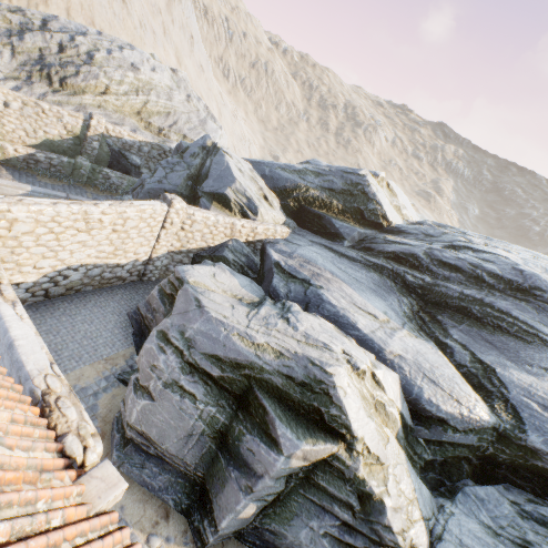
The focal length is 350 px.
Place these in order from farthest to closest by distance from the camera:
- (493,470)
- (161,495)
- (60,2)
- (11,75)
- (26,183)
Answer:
(60,2) → (11,75) → (26,183) → (493,470) → (161,495)

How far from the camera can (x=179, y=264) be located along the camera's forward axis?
1329 centimetres

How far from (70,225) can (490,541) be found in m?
11.8

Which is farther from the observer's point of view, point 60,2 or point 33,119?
point 60,2

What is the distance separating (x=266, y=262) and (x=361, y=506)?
26.9 ft

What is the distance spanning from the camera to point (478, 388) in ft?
34.1

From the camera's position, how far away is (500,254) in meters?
15.8

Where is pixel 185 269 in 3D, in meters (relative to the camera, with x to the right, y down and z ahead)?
(-2.54, -0.16, 9.90)

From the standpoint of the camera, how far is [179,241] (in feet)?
41.3

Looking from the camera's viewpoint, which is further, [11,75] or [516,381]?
[11,75]

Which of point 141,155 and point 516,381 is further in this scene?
point 141,155

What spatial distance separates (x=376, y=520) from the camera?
691cm

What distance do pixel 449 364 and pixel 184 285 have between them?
25.4 feet

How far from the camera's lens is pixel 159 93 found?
24.1 metres

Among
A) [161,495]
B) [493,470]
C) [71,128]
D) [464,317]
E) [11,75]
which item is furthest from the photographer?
[11,75]

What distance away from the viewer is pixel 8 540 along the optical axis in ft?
7.09

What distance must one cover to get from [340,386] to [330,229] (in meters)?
11.9

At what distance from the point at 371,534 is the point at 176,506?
3.64 meters

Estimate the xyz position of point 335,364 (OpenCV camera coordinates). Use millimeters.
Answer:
(1176, 1768, 7209)

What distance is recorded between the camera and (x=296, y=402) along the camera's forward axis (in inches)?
274

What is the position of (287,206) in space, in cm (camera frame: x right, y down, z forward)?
(65, -357, 1876)

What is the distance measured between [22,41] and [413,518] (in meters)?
28.2

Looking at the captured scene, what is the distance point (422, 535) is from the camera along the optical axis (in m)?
7.48
